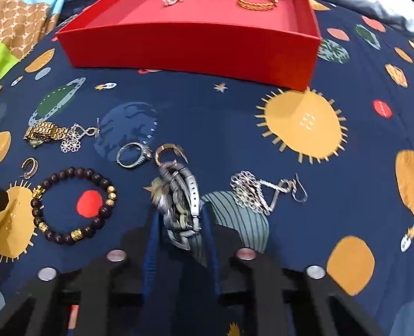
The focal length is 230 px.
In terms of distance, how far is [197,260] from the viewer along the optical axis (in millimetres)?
116

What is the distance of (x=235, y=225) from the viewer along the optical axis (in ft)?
0.405

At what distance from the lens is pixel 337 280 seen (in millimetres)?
103

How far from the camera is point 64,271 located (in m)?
0.112

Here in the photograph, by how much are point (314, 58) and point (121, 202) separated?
161 millimetres

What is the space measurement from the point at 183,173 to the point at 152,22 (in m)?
0.115

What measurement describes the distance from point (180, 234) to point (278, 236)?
0.053 m

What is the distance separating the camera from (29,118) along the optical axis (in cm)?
17.9

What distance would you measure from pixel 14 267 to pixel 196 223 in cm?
13.7

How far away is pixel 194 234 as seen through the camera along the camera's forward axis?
117mm

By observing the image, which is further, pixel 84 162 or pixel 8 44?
pixel 8 44

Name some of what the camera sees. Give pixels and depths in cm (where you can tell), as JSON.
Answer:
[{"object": "silver metal watch", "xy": [180, 192], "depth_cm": 12.6}, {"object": "silver ring", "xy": [133, 155]}, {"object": "flower earring", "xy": [258, 190], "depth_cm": 13.3}]

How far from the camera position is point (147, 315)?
0.102 m

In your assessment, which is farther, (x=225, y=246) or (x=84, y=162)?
(x=84, y=162)

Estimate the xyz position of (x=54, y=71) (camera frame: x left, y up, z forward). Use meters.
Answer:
(0.182, 0.117, 0.215)

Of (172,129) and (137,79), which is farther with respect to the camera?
(137,79)

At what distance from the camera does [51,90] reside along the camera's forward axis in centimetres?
19.7

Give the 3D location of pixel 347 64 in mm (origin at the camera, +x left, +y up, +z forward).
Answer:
(-147, 101, 186)
